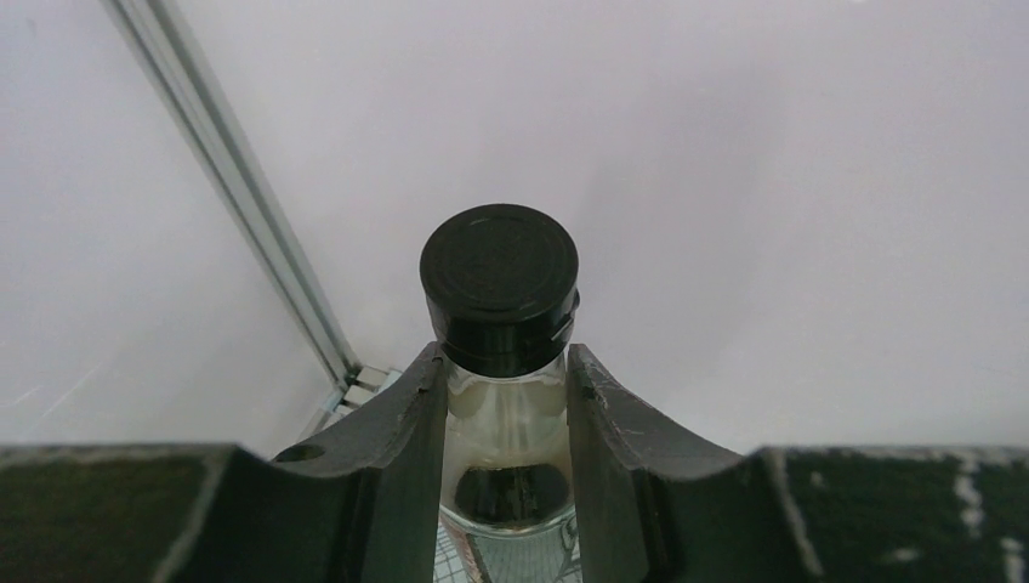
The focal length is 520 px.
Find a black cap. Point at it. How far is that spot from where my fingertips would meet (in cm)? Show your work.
Where the fingertips would meet: pixel (512, 359), depth ≈ 14.9 cm
Black cap: pixel (498, 254), depth ≈ 10.8 cm
Forward = object depth - fingertip depth = 10.8 - 14.9 = -4.1 cm
Right of the fingertips ≈ -0.3 cm
Down from the fingertips ≈ -2.7 cm
Distance = sqrt(forward^2 + right^2 + down^2) = sqrt((-4.1)^2 + (-0.3)^2 + (-2.7)^2) = 4.9 cm
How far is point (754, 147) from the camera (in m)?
0.275
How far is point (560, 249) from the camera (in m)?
0.109
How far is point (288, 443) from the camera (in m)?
0.632
